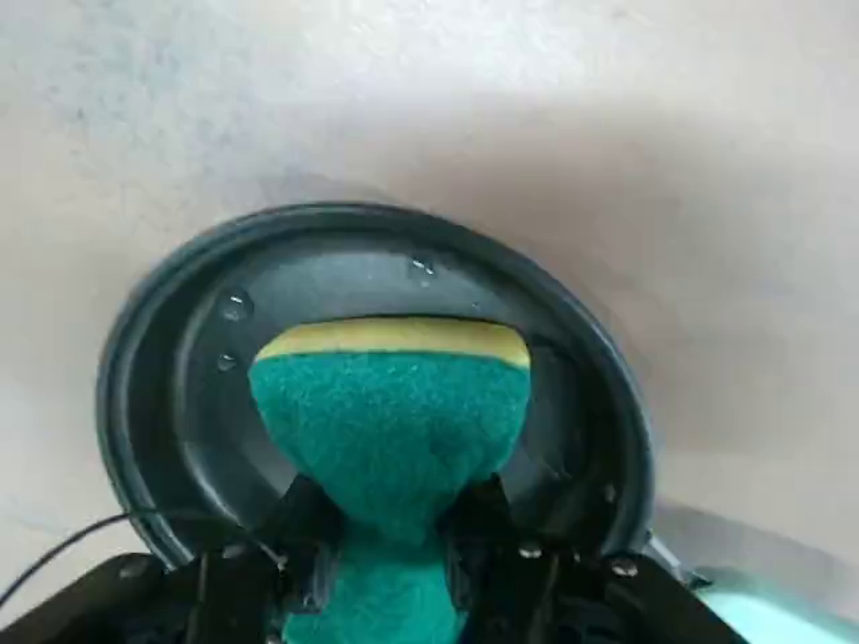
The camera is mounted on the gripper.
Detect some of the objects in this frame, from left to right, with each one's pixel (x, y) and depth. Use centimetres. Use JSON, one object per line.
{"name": "black bowl", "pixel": [180, 425], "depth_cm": 17.9}
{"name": "light green object", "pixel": [760, 612], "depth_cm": 13.5}

